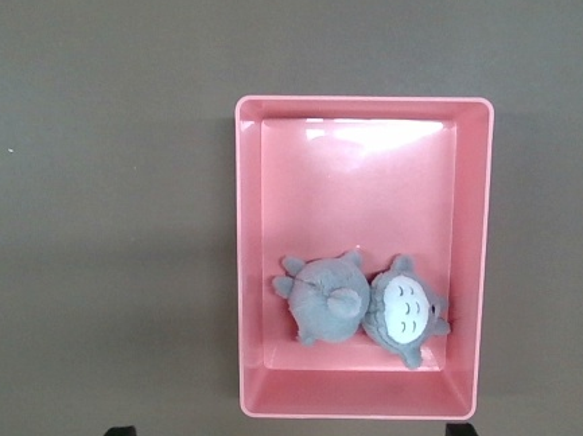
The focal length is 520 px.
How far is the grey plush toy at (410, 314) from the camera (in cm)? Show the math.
Real size ≈ 8.6 cm
Edge pixels: (373, 282), (433, 334)
Apparent size = √((433 − 373)² + (334 − 282)²) = 79 px
Distance = focal length × real size ÷ apparent size = 520 × 8.6 ÷ 79 = 56.6 cm
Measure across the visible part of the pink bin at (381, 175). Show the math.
Real size ≈ 32.4 cm
Edge pixels: (360, 415), (364, 96)
Apparent size = √((364 − 360)² + (415 − 96)²) = 319 px
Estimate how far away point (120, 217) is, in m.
0.603
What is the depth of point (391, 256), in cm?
60.6
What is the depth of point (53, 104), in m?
0.582
